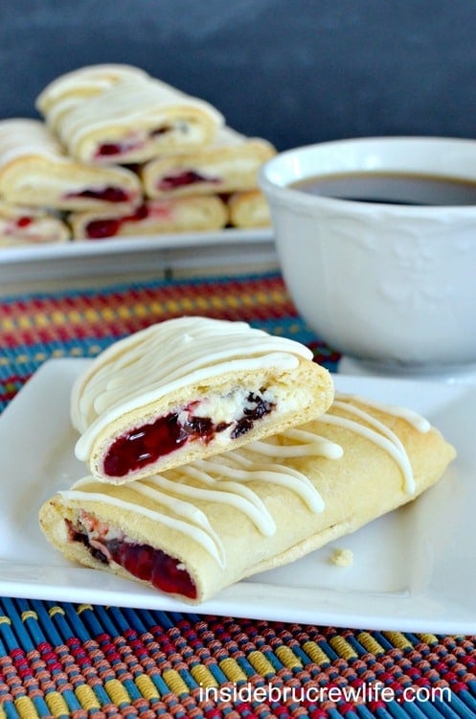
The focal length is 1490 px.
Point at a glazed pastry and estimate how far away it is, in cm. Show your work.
Position in the image: (250, 502)
Opposite edges: (57, 548), (448, 445)
Size in pixels = sqrt((448 - 57)**2 + (548 - 445)**2) = 404 px
True size ~ 12.5 cm
Depth = focal length * true size / size in pixels = 1490 * 12.5 / 404 = 46.1 cm
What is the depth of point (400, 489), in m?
0.49
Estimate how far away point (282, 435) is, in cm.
49.7
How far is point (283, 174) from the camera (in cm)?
60.8
